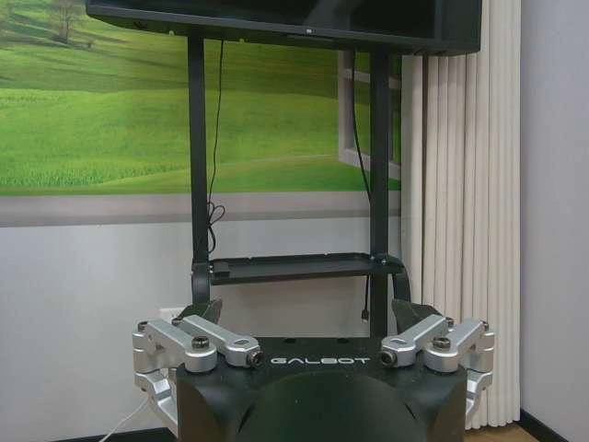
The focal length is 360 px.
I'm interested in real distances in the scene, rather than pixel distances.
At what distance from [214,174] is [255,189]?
12.7cm

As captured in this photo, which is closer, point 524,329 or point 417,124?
point 417,124

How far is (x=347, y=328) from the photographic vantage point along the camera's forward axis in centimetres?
118.5

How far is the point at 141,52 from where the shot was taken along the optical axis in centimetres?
100.8

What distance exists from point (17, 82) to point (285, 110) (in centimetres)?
72.9

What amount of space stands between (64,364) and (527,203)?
147.0 cm

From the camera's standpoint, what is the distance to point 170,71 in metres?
1.03

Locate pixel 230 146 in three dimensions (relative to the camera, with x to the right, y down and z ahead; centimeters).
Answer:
(-17.6, -22.8, 107.4)

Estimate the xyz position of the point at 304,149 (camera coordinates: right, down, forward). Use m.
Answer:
(0.044, -0.228, 1.117)

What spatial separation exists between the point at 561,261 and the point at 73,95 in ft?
4.75

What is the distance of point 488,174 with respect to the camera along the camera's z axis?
1081 millimetres

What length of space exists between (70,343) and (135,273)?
0.27m

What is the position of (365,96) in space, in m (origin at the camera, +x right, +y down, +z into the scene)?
(0.241, -0.403, 1.141)

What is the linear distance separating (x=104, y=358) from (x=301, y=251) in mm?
661

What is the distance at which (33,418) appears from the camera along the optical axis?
1025 mm

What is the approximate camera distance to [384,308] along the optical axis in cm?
106.8

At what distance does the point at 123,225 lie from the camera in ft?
3.39

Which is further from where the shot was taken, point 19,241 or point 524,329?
point 524,329

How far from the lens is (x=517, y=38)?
42.26 inches

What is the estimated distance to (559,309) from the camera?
1.04m
